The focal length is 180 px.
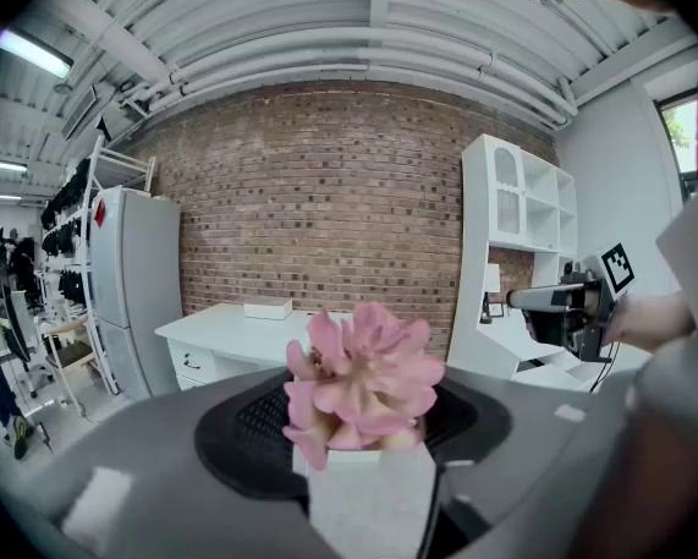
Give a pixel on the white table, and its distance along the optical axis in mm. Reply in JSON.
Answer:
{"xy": [227, 327], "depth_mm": 894}

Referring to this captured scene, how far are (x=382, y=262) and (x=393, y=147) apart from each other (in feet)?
2.71

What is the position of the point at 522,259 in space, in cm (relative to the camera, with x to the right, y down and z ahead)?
(143.6, -15.8, 117.0)

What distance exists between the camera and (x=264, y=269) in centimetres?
124.1

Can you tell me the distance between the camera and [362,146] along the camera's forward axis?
1113mm

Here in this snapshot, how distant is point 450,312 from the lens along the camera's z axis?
4.090ft

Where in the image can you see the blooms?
[362,381]

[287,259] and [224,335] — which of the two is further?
[287,259]

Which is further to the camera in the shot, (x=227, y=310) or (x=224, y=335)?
(x=227, y=310)

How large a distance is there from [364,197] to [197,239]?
1.33 meters

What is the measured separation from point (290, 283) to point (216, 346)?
639mm

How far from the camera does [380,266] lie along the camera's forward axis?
1.22 metres

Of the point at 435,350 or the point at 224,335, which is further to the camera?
the point at 435,350

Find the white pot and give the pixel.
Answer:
(369, 509)

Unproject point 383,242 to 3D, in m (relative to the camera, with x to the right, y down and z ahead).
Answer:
(0.226, -0.245, 1.196)

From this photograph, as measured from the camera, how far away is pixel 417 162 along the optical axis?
1117 millimetres

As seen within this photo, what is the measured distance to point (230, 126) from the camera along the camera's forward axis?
1101 millimetres

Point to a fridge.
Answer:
[136, 284]

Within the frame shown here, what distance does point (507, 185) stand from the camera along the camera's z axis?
831 mm

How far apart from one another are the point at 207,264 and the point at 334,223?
3.415 feet

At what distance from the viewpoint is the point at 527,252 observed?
116.0cm
